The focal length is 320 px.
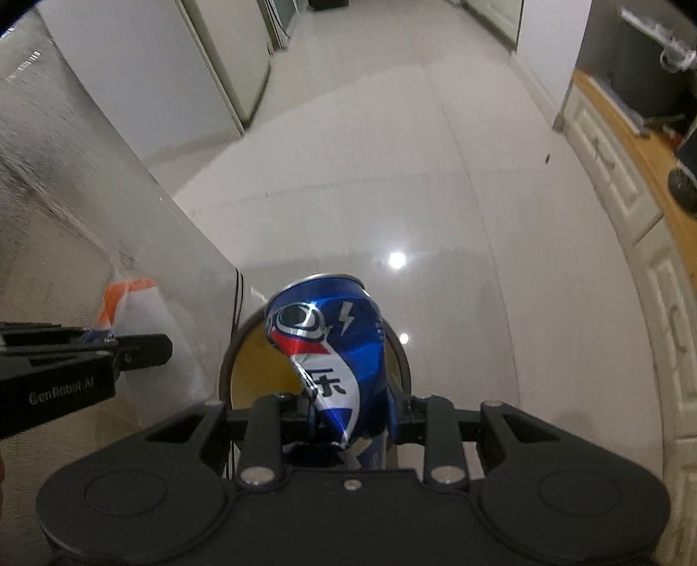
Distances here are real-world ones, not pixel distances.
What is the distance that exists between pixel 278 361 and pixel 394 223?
429mm

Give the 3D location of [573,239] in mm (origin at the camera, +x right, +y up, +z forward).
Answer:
(544, 157, 673)

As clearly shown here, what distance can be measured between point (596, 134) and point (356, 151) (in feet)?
2.301

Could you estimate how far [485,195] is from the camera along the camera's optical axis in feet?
2.459

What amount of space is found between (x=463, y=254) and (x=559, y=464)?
2.267ft

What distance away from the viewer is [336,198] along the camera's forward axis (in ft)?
2.627

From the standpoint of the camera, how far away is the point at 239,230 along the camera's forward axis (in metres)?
0.809

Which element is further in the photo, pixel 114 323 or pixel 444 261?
pixel 444 261

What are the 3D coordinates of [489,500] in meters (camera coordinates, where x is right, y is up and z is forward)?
(0.024, -0.035, 0.046)

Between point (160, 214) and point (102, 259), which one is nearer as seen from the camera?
point (102, 259)

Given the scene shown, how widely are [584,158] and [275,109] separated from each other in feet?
3.448

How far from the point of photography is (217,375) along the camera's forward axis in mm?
593

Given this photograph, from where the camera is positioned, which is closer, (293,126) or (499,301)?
(499,301)

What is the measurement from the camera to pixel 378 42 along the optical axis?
1.137 metres

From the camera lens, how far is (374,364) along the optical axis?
119mm

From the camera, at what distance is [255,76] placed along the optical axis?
97.7cm

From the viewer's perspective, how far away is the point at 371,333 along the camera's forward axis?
0.126 meters

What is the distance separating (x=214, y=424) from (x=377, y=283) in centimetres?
63.2

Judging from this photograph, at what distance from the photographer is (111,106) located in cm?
69.3

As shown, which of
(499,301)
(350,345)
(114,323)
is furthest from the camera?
(499,301)

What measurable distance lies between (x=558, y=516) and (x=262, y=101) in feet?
4.404

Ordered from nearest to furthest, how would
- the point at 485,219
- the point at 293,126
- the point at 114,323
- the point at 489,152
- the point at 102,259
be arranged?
the point at 114,323, the point at 102,259, the point at 485,219, the point at 489,152, the point at 293,126

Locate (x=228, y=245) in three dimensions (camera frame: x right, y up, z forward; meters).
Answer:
(-0.334, 0.148, 0.795)
